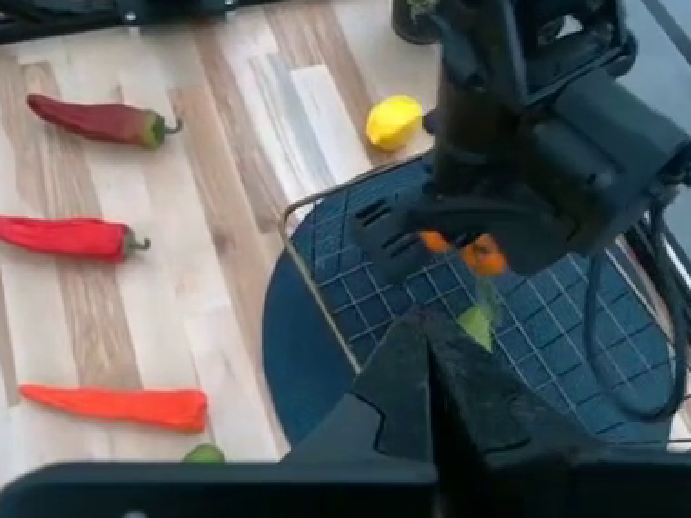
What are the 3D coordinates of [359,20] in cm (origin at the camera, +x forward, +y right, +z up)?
(69.4, 1.6, 28.4)

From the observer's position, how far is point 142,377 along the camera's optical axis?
0.489 meters

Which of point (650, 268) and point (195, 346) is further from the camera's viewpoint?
point (650, 268)

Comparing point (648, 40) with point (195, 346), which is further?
point (648, 40)

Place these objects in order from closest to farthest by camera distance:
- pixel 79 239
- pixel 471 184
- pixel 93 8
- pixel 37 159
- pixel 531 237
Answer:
pixel 531 237 < pixel 471 184 < pixel 79 239 < pixel 37 159 < pixel 93 8

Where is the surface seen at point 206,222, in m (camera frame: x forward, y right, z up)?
(0.556, -0.130, 0.034)

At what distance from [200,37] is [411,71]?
240 mm

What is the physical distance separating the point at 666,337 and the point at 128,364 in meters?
0.494

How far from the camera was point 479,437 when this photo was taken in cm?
6.6

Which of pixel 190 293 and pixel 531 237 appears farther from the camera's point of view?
pixel 190 293

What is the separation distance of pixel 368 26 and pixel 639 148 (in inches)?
19.89

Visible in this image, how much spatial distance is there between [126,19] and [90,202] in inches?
8.46

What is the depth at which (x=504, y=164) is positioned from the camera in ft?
1.013

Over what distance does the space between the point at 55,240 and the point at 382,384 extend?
49.2 centimetres

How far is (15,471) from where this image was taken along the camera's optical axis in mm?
448

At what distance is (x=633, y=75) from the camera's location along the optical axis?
191.7 centimetres

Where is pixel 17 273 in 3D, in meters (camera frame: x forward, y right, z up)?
(0.511, -0.282, -0.012)

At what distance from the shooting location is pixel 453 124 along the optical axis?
0.322 meters

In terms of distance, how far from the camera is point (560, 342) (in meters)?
0.548

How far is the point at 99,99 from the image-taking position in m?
0.597

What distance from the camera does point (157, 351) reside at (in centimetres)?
49.9

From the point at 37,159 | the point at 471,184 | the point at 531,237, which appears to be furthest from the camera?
the point at 37,159

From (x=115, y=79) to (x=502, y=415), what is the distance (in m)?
0.633
